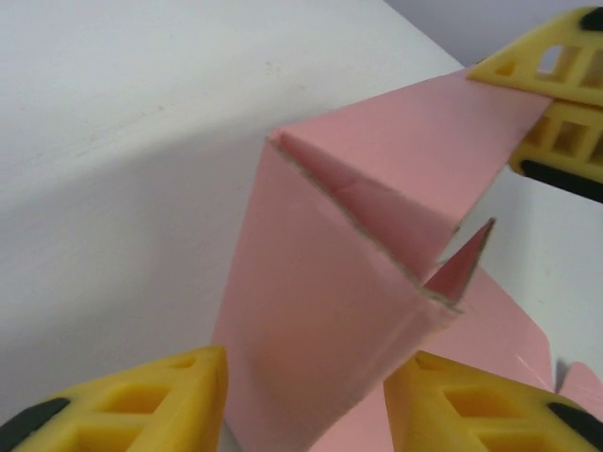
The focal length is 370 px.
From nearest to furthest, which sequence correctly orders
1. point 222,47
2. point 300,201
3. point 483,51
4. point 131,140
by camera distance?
point 300,201 → point 131,140 → point 222,47 → point 483,51

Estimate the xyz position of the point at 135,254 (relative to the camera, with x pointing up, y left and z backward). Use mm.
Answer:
(-11, 64, -143)

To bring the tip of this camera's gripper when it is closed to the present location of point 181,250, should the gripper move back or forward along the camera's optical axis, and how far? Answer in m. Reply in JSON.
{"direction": "forward", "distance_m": 0.061}

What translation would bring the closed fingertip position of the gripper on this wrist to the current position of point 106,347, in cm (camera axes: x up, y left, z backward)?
(-0.6, 6.5, -2.8)

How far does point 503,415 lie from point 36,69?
21.9cm

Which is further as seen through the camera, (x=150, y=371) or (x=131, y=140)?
(x=131, y=140)

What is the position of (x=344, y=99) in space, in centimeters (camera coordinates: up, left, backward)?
(9.9, -3.6, -28.8)

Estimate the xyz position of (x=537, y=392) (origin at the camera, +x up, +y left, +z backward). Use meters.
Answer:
(-0.030, -0.043, -0.066)

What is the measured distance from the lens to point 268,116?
0.232m

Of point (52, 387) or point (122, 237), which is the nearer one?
point (52, 387)

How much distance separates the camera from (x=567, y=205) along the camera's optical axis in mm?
375

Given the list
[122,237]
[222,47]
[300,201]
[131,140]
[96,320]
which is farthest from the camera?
[222,47]

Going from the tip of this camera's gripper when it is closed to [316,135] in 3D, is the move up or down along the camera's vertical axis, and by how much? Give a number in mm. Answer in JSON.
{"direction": "up", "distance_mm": 50}

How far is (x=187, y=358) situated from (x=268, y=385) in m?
0.022

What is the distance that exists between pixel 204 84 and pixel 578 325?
0.991ft

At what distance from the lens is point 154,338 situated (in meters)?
0.130

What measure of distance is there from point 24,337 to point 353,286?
11.0 cm

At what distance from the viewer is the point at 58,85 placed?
0.172m

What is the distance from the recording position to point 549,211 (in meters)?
0.348

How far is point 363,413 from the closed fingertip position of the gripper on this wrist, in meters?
0.074

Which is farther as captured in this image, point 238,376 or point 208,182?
point 208,182

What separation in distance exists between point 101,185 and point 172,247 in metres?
0.040

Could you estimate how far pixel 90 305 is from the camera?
0.126 m

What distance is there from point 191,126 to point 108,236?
8.0cm

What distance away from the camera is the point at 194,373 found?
75mm

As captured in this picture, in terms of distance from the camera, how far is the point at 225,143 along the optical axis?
201 millimetres

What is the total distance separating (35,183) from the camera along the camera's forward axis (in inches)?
5.55
